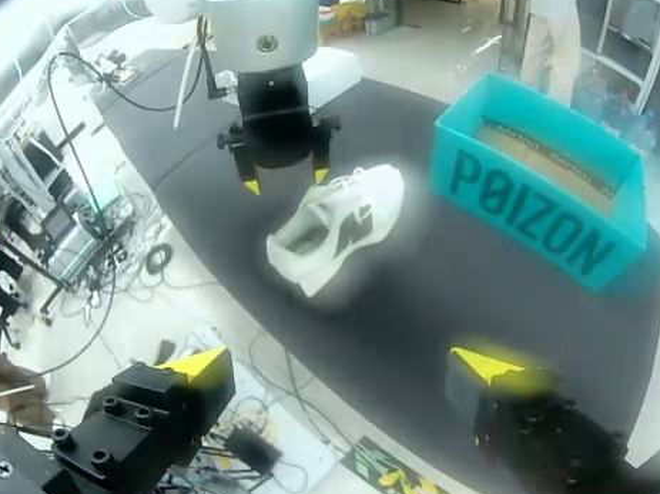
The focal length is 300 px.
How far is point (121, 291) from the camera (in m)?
1.443
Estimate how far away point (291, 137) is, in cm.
27.5
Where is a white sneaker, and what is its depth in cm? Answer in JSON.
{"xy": [345, 215], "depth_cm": 44.9}
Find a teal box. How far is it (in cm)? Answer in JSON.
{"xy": [592, 241], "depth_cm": 35.1}
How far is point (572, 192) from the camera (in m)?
0.517
